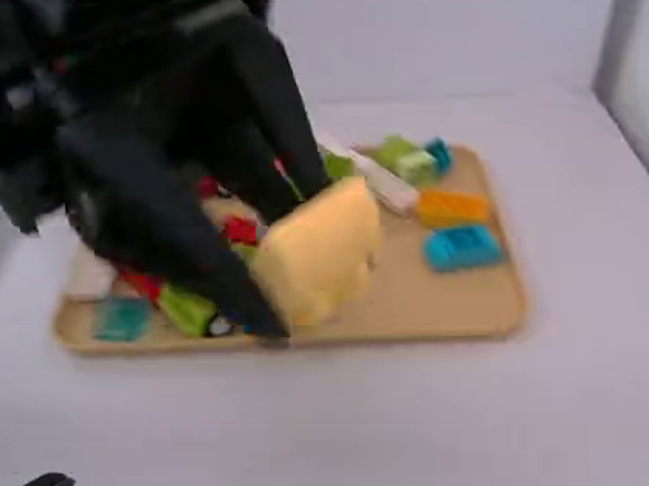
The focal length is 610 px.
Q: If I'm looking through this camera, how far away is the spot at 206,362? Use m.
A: 0.467 metres
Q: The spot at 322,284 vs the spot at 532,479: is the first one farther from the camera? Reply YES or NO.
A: NO
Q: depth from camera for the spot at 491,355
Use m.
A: 0.454 metres
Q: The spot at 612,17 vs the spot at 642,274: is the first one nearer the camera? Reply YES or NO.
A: NO
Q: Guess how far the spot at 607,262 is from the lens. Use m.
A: 0.526 metres
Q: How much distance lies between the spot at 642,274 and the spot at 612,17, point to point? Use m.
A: 0.368 metres
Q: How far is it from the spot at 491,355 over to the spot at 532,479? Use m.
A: 0.104 metres
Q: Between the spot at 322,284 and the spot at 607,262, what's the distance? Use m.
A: 0.440 metres
